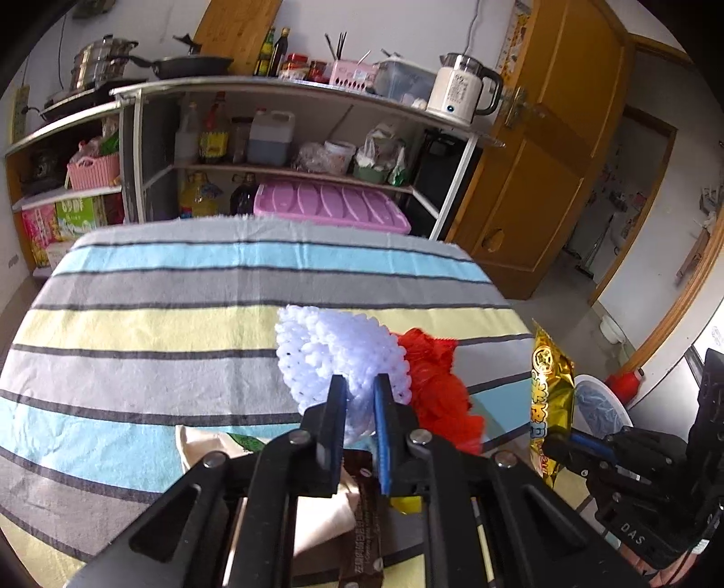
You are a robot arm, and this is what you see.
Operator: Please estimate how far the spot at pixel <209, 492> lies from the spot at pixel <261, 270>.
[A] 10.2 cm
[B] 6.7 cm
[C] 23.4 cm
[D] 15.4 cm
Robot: [C]
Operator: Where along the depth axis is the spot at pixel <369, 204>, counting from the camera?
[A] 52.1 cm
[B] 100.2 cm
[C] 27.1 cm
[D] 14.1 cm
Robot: [B]
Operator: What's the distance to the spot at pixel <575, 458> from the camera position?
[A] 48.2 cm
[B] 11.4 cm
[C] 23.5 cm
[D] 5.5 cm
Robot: [B]
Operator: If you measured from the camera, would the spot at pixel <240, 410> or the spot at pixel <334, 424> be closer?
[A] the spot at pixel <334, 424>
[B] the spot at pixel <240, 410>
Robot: [A]
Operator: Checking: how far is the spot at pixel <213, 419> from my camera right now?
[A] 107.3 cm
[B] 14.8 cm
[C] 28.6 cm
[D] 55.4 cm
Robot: [B]
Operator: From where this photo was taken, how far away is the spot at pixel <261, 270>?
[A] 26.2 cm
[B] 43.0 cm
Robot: [A]
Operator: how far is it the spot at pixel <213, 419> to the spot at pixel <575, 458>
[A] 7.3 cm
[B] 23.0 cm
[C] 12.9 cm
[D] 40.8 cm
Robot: [B]
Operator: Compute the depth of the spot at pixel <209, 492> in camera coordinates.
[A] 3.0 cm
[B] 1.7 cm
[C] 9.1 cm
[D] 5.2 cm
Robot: [D]
